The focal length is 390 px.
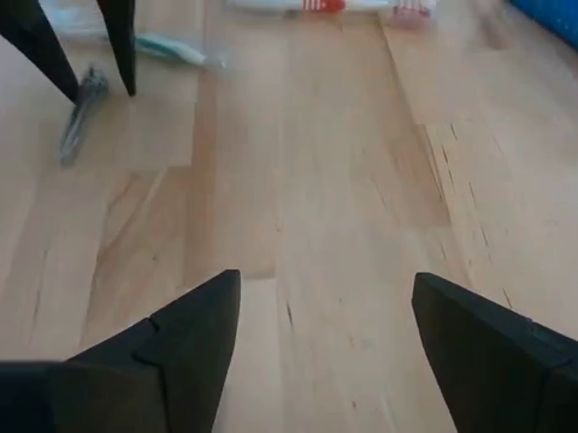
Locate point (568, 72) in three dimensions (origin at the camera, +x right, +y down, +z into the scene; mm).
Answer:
(187, -96, 255)

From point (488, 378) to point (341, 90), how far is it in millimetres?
221

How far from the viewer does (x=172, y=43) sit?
0.930 feet

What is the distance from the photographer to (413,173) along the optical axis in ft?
0.72

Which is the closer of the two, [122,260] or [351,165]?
[122,260]

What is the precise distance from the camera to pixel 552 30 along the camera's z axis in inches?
10.90

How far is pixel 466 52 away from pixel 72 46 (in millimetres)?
297

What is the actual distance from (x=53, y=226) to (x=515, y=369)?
228 millimetres

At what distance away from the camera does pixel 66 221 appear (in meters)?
0.22

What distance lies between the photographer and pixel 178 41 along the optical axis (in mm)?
303

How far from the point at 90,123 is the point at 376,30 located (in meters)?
0.21

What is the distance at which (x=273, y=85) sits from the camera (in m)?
0.27

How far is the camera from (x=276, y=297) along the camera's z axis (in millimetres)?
186

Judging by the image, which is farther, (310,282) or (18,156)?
(18,156)

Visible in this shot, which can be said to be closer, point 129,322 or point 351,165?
point 129,322

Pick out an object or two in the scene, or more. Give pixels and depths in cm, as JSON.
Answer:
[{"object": "teal toothbrush", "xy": [170, 48], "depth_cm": 28.4}]

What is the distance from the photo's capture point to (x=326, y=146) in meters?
0.23

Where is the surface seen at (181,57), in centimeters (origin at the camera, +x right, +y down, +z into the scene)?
(-7.8, -11.5, 28.4)
